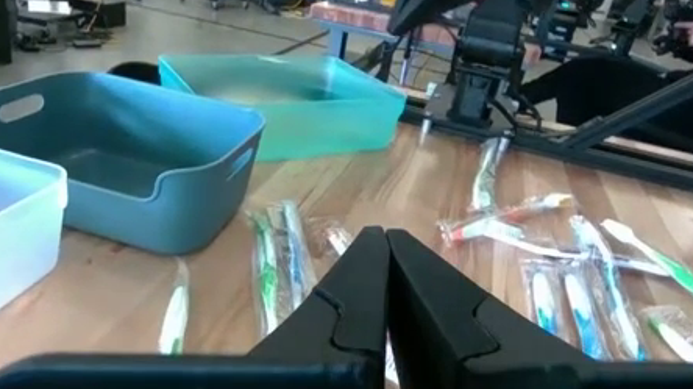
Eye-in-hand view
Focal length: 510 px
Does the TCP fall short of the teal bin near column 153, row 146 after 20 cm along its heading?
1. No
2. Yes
2

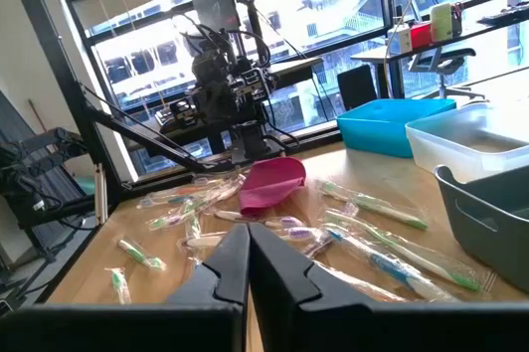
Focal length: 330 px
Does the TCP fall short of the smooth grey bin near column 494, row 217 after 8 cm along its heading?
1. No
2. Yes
2

